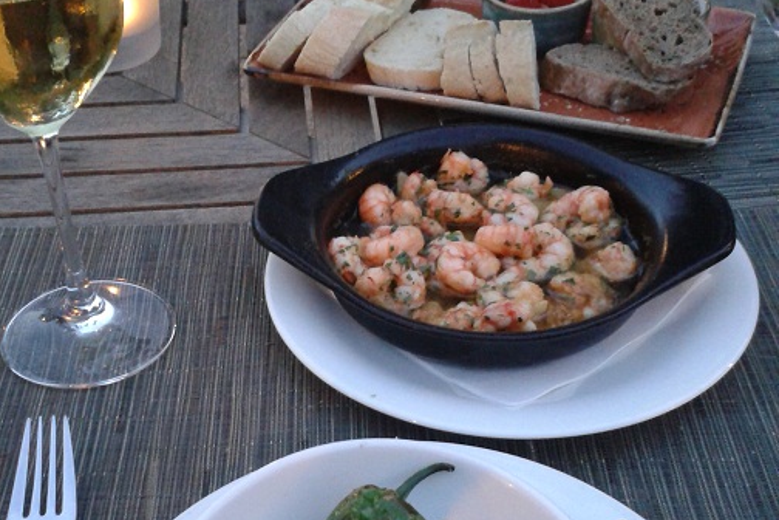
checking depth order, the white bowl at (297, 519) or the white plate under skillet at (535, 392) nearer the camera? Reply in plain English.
Depth-wise, of the white bowl at (297, 519) and the white plate under skillet at (535, 392), the nearer is the white bowl.
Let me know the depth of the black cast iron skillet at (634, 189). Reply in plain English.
Along the camera's viewing axis, the black cast iron skillet at (634, 189) is 67.0 cm out.
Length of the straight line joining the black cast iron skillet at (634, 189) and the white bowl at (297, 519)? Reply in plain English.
As the crow flies, the black cast iron skillet at (634, 189) to the white bowl at (297, 519) is 25.8 cm.
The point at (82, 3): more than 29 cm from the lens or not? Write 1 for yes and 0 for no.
1
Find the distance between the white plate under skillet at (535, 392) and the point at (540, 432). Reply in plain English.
The white plate under skillet at (535, 392) and the point at (540, 432) are 2.4 cm apart.
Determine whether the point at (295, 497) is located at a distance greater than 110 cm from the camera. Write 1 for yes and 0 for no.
0
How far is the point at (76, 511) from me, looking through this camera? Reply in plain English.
Looking through the camera, the point at (76, 511) is about 56.6 cm away.
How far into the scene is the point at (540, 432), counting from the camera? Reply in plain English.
The point at (540, 432) lies at roughly 57.7 cm from the camera.
